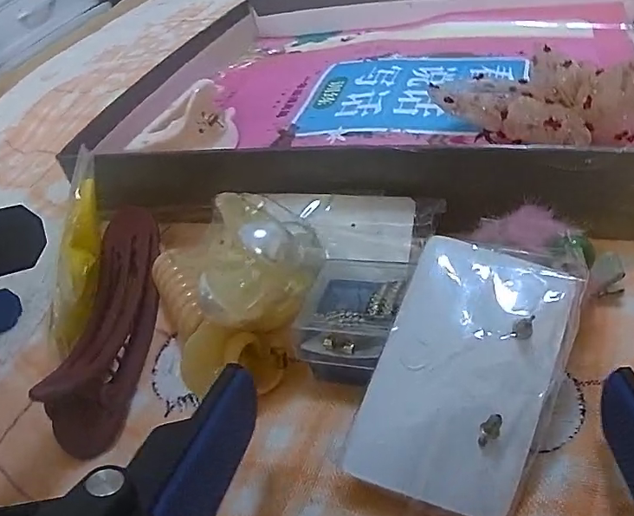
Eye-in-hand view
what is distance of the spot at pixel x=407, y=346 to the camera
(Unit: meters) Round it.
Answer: about 0.12 meters
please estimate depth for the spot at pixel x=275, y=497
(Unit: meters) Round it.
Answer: about 0.13 meters
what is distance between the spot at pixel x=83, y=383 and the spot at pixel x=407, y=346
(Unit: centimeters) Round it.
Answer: about 10 centimeters
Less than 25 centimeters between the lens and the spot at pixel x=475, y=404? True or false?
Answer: true
